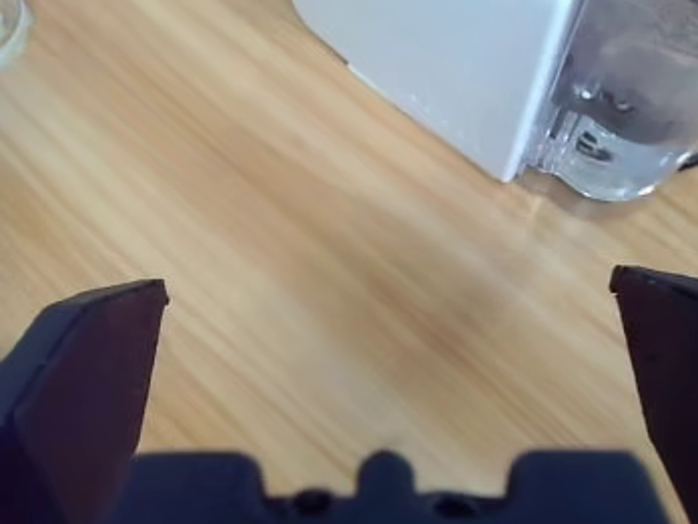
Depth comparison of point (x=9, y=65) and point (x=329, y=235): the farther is point (x=9, y=65).
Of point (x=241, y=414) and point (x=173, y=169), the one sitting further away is point (x=173, y=169).
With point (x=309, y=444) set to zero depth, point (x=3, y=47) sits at 0.100 m.
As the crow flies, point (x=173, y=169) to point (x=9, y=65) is 0.140 m.
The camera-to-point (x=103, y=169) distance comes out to 0.376 m.
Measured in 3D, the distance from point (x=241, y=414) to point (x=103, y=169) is 0.175 m.
